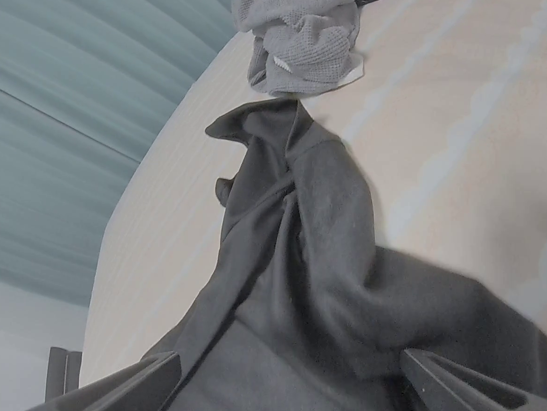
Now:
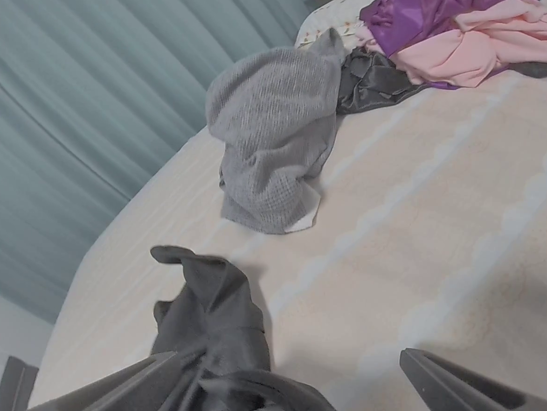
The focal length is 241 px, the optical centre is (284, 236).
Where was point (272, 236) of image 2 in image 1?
[325, 94]
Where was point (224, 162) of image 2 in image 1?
[264, 45]
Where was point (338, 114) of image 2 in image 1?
[357, 4]
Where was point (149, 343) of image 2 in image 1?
[212, 232]
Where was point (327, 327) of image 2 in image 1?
[407, 125]
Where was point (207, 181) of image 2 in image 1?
[233, 97]
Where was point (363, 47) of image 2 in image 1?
out of view
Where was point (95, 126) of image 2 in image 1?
[94, 97]
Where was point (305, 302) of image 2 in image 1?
[379, 118]
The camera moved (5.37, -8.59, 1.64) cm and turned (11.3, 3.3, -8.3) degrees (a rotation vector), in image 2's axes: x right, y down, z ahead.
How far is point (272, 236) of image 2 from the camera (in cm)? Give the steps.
Same point in image 1: (325, 94)
Lens distortion: too large to triangulate
Depth ~ 22.0 cm
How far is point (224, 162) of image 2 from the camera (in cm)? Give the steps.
Same point in image 1: (264, 45)
Lens distortion: too large to triangulate
Depth ~ 23.1 cm
